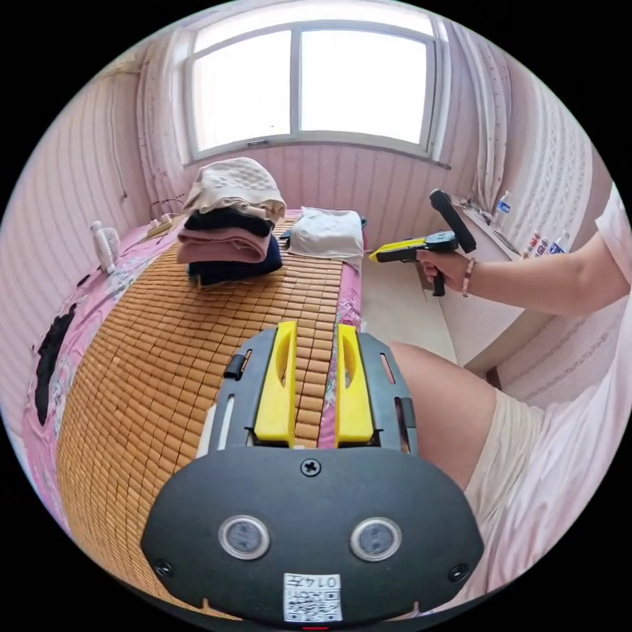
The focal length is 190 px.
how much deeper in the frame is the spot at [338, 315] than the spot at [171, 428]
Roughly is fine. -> 0.23 m
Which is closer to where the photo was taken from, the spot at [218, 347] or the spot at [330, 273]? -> the spot at [218, 347]
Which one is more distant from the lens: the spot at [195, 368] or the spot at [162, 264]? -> the spot at [162, 264]
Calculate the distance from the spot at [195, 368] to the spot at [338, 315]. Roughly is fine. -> 0.42 m
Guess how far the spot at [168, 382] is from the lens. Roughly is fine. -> 0.38 m
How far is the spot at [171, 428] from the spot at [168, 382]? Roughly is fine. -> 0.12 m
